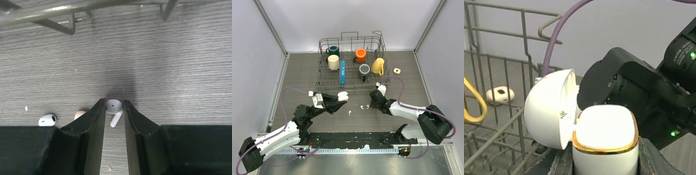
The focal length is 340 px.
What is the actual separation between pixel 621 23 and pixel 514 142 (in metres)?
0.37

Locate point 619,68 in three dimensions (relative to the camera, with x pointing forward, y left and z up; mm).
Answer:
(298, -35, 17)

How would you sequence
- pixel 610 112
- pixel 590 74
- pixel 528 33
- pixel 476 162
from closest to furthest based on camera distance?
pixel 610 112, pixel 590 74, pixel 476 162, pixel 528 33

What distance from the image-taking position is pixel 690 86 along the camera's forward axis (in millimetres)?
317

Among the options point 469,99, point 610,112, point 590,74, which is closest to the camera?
point 610,112

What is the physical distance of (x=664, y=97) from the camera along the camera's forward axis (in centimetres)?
31.9

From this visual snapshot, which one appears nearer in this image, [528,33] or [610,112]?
[610,112]

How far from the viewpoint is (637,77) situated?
0.31 metres

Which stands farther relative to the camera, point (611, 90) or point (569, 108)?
point (611, 90)

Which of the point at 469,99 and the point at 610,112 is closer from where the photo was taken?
the point at 610,112

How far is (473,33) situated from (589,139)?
91.1 centimetres

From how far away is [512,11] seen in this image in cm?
89.5

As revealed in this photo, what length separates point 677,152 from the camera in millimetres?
584

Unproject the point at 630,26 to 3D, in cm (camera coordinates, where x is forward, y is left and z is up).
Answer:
(77.3, -11.5, 13.7)

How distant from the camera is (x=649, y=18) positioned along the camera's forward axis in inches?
29.41

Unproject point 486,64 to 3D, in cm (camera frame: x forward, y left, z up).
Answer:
(88.3, 23.0, 5.5)

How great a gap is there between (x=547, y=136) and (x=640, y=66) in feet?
0.69

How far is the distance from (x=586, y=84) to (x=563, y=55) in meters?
0.56

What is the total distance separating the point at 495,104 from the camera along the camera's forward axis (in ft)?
2.24

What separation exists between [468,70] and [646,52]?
1.410ft

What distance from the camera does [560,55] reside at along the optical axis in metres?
0.88

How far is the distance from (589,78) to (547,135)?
8.66 inches

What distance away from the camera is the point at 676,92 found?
1.053ft
